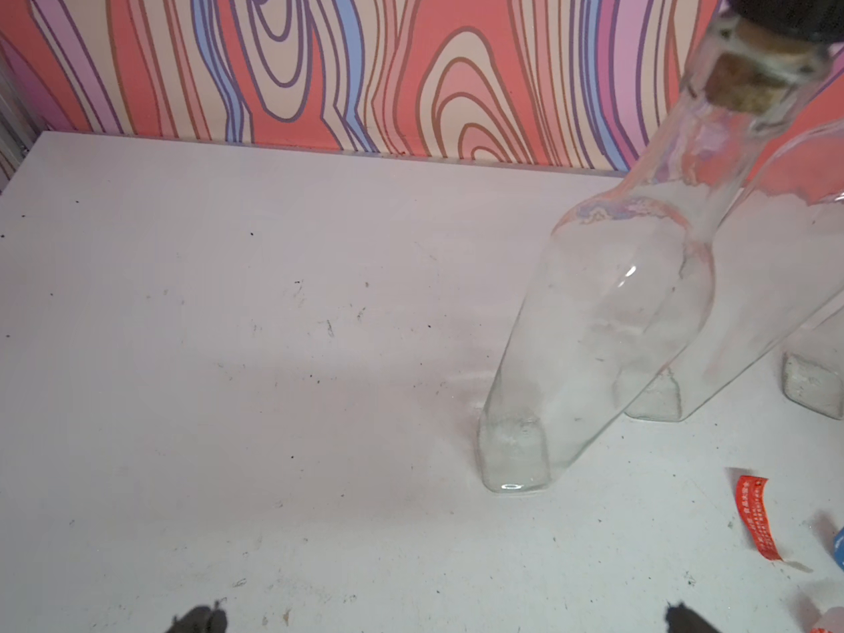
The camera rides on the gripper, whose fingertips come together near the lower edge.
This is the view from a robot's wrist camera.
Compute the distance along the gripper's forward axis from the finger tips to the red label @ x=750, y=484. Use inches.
7.9 inches or so.
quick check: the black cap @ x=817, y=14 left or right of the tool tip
Hmm, right.
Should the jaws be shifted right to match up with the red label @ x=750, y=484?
Yes.
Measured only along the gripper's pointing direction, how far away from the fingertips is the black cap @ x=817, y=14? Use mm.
About 60 millimetres along the axis.
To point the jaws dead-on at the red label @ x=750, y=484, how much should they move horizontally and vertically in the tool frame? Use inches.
In the end effector's frame, pointing the fingers straight at the red label @ x=750, y=484 calls for a shift of 9.2 inches right and 5.0 inches down.
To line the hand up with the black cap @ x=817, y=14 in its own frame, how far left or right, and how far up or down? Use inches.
Move the gripper 3.3 inches right and 4.4 inches up.
